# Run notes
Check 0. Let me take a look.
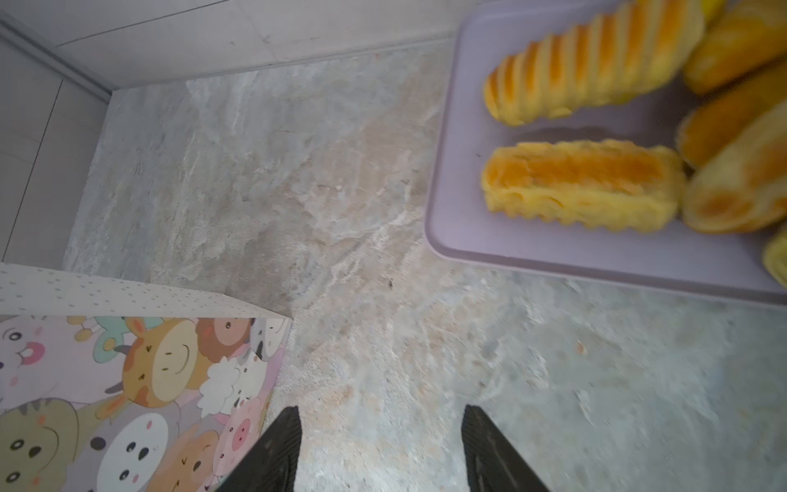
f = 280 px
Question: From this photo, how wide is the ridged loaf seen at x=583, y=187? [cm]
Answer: Roughly 6.4 cm.

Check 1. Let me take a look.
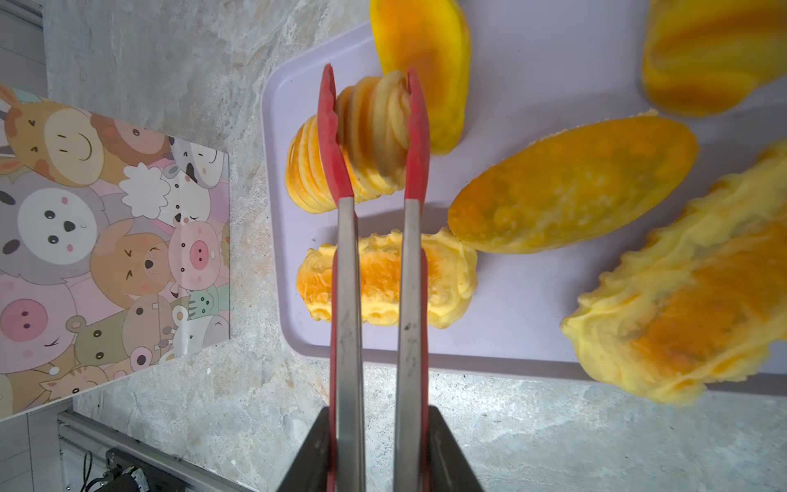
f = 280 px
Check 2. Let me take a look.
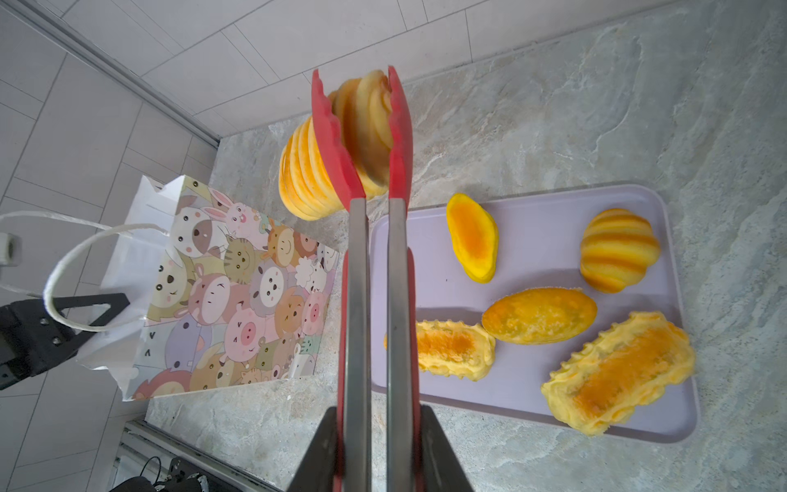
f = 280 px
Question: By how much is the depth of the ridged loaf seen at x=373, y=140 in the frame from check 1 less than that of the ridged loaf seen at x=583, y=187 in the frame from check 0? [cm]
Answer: 8.7 cm.

